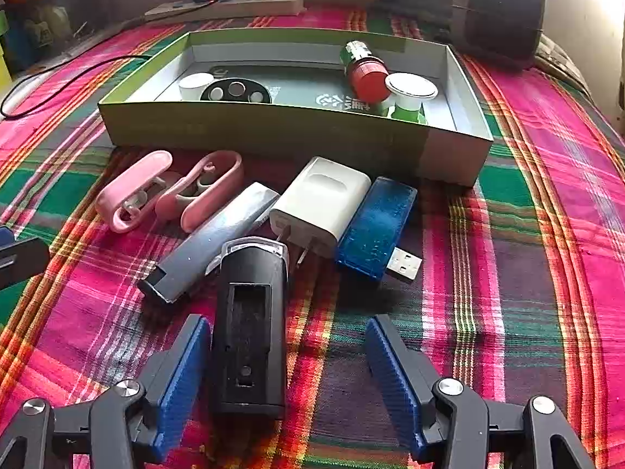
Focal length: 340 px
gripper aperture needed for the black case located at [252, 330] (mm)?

24 mm

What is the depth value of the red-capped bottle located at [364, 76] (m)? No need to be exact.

0.21 m

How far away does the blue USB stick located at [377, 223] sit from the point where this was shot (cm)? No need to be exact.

14 cm

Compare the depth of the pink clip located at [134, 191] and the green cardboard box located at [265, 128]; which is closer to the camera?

the pink clip

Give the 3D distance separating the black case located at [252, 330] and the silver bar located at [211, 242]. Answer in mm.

50 mm

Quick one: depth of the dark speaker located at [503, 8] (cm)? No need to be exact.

26 cm

